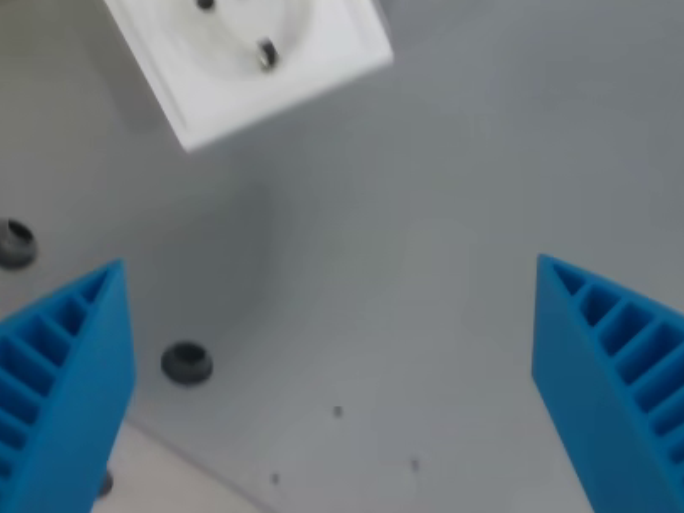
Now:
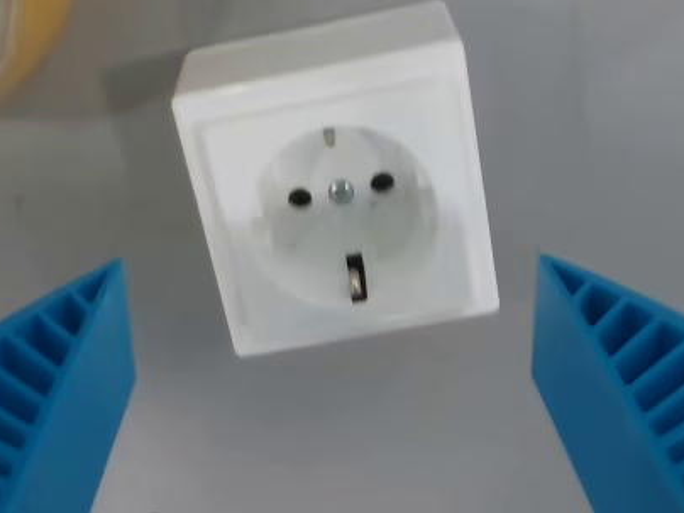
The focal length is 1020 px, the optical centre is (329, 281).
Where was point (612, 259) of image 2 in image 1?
[514, 14]
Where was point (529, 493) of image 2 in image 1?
[499, 254]
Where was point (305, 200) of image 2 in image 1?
[210, 2]
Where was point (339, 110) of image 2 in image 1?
out of view
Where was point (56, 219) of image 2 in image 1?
[26, 87]
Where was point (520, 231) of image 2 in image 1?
[425, 6]
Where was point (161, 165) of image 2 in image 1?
[100, 17]
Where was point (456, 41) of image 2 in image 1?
out of view
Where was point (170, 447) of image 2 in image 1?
[175, 277]
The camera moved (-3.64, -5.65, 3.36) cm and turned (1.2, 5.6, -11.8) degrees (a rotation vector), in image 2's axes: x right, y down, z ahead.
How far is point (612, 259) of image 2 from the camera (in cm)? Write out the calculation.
In image 1: (514, 14)
Lens distortion: small
With the camera's turn undone = (514, 14) rotated by (-1.2, -5.6, 11.8) degrees = (460, 73)
Parallax in y = 73 - 259 = -186 px
Pixels from centre = 73 - 281 = -208 px
Depth = (focal length * move down - pixels from centre * move ahead) / parallax = (1020 * (-5.65) - (-208) * 3.36) / (-186) = (-5763 - (-698.88)) / (-186) = -5064.12 / (-186) = 27.2 cm
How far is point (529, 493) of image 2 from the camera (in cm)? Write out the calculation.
In image 1: (499, 254)
Lens distortion: small
With the camera's turn undone = (499, 254) rotated by (-1.2, -5.6, 11.8) degrees = (398, 300)
Parallax in y = 300 - 493 = -193 px
Pixels from centre = 300 - 281 = 19 px
Depth = (focal length * move down - pixels from centre * move ahead) / parallax = (1020 * (-5.65) - 19 * 3.36) / (-193) = (-5763 - 63.84) / (-193) = -5826.84 / (-193) = 30.2 cm
